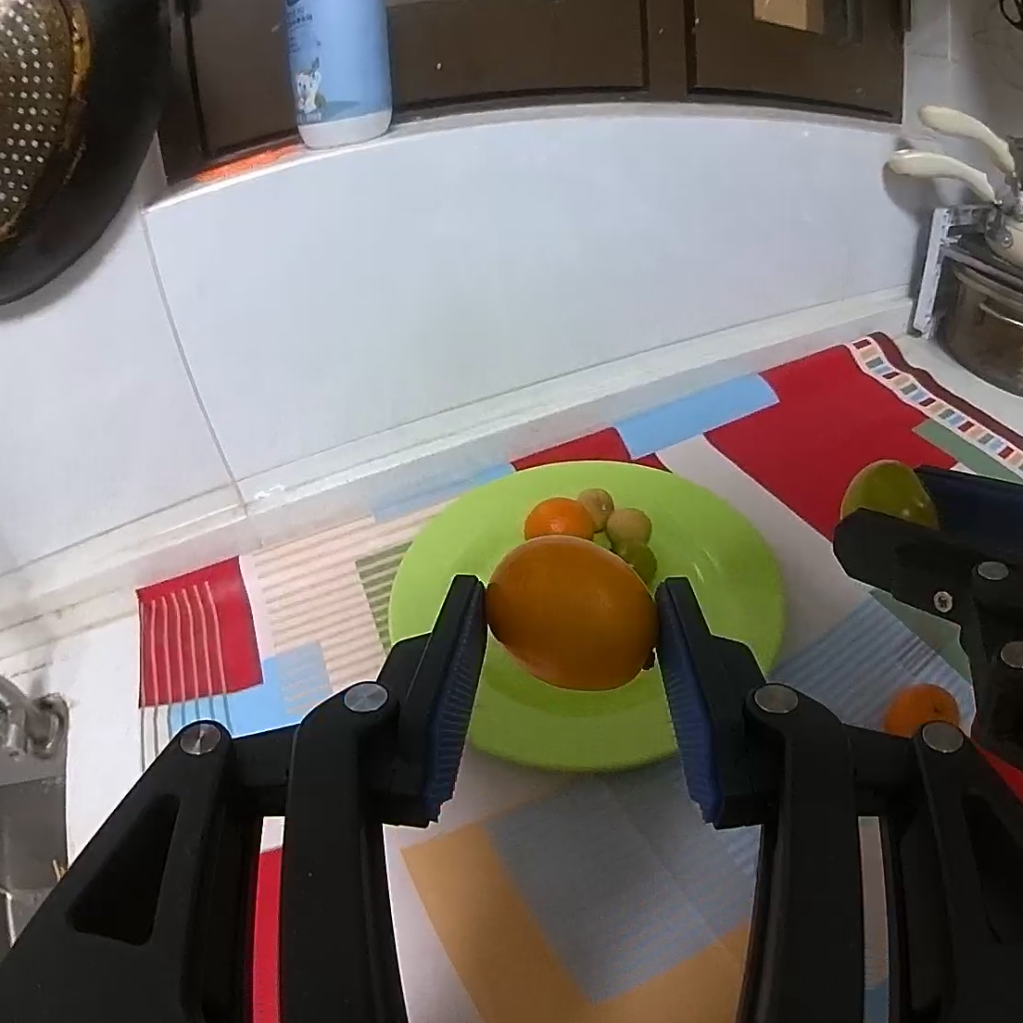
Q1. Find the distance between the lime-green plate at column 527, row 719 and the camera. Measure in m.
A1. It's roughly 0.25 m from the lens.

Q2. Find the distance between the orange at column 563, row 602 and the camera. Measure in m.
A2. It's roughly 0.11 m from the lens.

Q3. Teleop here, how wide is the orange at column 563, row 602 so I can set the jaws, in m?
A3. Looks like 0.04 m.

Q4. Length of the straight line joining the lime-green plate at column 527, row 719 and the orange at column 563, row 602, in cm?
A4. It's about 18 cm.

